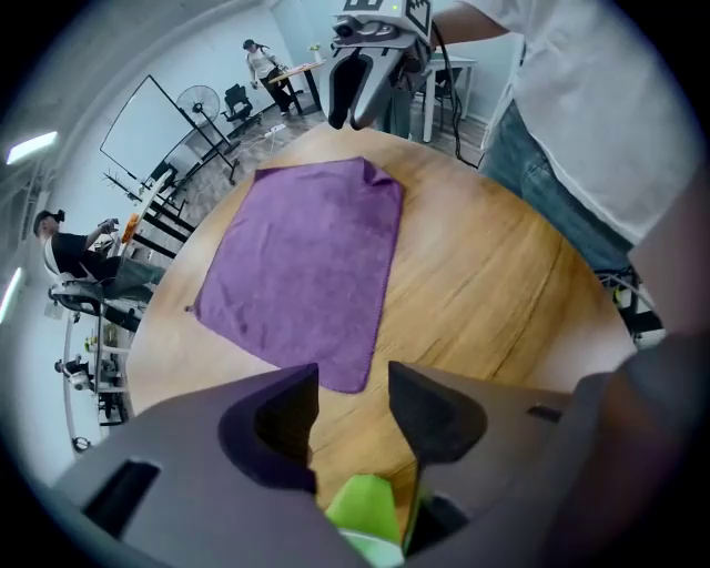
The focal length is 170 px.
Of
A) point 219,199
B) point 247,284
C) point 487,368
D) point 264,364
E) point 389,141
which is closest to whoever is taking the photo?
point 487,368

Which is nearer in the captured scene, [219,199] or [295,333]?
[295,333]

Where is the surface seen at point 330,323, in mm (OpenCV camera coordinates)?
(-23, 40, 160)

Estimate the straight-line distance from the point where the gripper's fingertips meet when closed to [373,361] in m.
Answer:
0.038

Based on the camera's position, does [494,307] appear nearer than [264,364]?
Yes

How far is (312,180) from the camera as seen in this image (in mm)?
233

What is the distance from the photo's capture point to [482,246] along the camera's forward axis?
0.151 meters

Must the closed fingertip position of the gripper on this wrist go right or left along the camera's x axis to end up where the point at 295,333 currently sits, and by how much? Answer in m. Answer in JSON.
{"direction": "left", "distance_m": 0.068}

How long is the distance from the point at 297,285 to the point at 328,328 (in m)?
0.060

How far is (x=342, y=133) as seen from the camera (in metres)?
0.271

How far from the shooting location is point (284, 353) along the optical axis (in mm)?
159

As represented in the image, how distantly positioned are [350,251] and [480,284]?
13.9 centimetres

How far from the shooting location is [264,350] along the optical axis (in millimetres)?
164

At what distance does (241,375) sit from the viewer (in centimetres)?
16.1

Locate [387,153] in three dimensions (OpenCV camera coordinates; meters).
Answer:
(0.054, -0.205, 0.223)

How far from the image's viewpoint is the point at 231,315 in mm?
188

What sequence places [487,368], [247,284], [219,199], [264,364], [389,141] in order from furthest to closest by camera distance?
[219,199] → [389,141] → [247,284] → [264,364] → [487,368]

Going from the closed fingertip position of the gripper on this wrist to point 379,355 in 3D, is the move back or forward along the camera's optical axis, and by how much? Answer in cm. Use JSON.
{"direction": "forward", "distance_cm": 3.2}

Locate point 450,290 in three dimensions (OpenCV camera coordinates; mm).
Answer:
(93, 7, 146)

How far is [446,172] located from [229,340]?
0.367 m

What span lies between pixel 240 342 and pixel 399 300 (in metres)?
0.190

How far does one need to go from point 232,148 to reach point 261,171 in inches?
135.30

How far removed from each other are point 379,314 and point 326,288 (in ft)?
0.198

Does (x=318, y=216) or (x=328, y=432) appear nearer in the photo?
(x=328, y=432)

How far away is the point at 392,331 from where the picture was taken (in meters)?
0.147

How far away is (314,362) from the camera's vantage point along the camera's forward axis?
150 mm

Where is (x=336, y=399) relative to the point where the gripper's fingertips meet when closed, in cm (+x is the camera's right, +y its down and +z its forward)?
(-2.4, 5.6, 2.7)
